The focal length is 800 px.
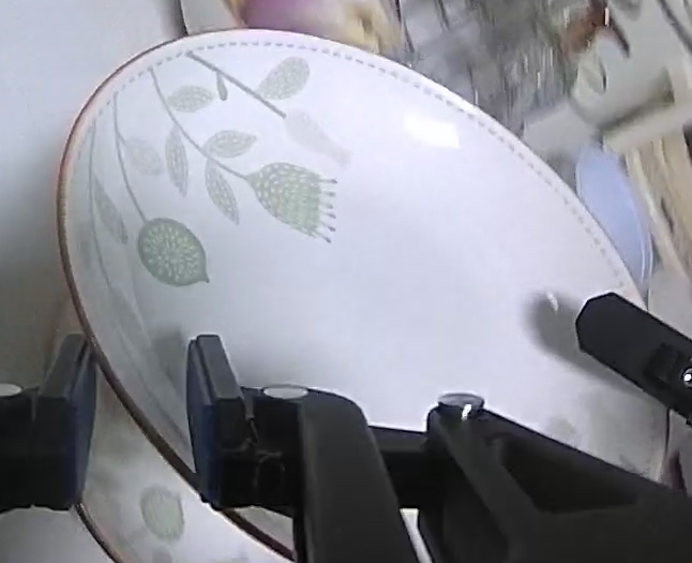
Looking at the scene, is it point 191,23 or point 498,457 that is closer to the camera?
point 498,457

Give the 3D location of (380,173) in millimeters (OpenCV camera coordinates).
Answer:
(11, -32, 241)

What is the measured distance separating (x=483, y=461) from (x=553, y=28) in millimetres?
456

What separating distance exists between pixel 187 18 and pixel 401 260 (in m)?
0.20

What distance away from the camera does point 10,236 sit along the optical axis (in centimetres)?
30.3

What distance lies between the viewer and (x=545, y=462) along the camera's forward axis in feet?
0.32

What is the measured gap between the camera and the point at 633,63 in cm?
66.7

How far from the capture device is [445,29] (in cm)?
53.8

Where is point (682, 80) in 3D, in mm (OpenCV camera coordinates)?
(303, -160, 647)

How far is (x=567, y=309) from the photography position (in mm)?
243

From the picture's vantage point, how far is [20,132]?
318 mm

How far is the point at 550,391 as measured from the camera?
0.768ft

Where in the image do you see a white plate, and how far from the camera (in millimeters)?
[359,236], 237 millimeters

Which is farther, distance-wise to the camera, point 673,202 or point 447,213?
point 673,202

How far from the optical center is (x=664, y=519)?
0.253ft

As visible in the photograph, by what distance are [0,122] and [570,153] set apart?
20.06 inches

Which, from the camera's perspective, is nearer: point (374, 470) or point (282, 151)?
point (374, 470)

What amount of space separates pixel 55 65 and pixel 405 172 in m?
0.19
